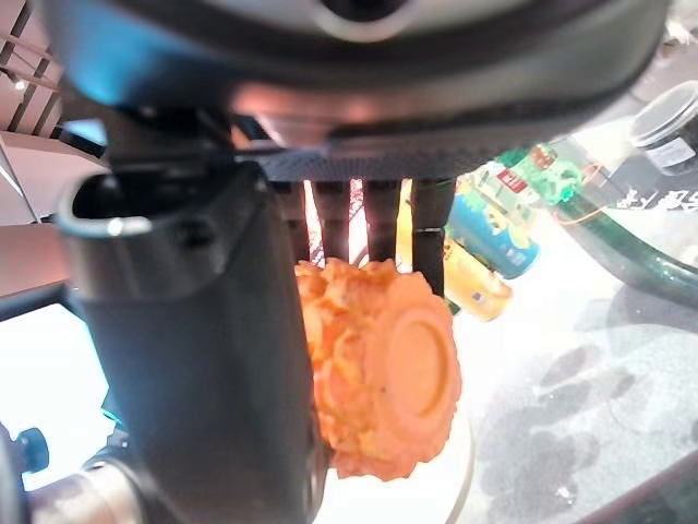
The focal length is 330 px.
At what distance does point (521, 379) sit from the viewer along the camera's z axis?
31.4cm

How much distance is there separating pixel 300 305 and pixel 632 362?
0.303 m

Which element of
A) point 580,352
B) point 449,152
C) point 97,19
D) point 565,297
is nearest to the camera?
point 97,19

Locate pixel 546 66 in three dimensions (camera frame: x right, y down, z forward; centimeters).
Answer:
(2.7, -2.8, 4.4)

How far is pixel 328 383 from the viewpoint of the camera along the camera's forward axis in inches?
3.44

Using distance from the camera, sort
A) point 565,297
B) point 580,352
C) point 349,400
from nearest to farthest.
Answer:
1. point 349,400
2. point 580,352
3. point 565,297

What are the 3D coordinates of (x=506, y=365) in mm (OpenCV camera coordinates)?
(166, 97, 341)

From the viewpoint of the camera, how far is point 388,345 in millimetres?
92

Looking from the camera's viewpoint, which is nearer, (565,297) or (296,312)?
(296,312)

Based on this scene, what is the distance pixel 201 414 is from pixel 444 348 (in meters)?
0.075

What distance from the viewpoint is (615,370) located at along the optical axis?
0.849 feet

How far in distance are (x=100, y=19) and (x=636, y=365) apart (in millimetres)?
344

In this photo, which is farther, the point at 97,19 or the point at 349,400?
the point at 349,400

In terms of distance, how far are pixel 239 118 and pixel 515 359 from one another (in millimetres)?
362

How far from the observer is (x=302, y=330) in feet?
0.228

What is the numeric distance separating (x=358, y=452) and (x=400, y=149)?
0.078 m

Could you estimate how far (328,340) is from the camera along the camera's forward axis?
9.2cm

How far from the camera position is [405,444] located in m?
0.093

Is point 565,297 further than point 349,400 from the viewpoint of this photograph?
Yes

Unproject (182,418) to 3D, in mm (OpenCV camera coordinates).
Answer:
(-28, 25, 56)

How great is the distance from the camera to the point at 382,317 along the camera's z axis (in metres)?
0.092

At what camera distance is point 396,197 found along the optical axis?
0.415 ft

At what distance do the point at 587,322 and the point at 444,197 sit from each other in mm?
268
